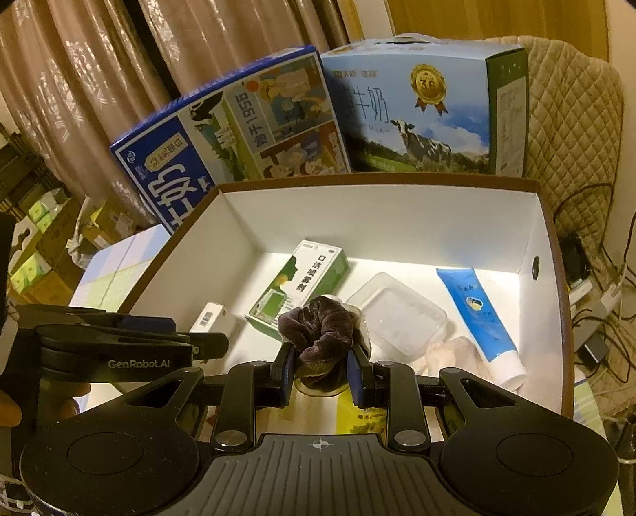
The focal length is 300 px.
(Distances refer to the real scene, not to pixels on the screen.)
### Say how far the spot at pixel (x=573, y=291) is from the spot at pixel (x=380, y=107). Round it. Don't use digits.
Fifty-four centimetres

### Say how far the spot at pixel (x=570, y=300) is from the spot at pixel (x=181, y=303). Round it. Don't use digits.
Seventy centimetres

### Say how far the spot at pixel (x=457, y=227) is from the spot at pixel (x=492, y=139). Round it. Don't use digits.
Ten centimetres

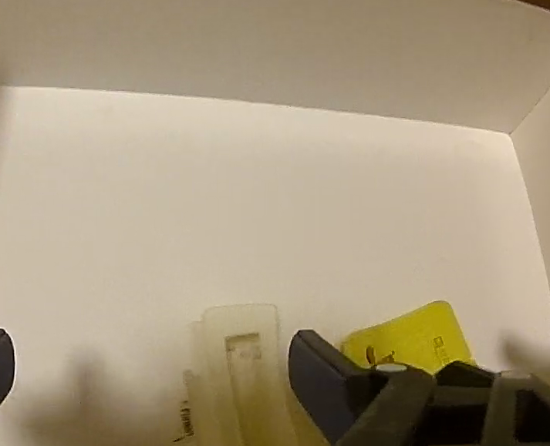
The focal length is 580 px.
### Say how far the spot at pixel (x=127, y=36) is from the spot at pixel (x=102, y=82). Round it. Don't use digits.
Four centimetres

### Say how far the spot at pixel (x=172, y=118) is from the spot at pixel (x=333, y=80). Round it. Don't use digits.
Nine centimetres

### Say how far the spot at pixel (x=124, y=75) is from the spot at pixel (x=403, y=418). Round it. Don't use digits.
Twenty-five centimetres

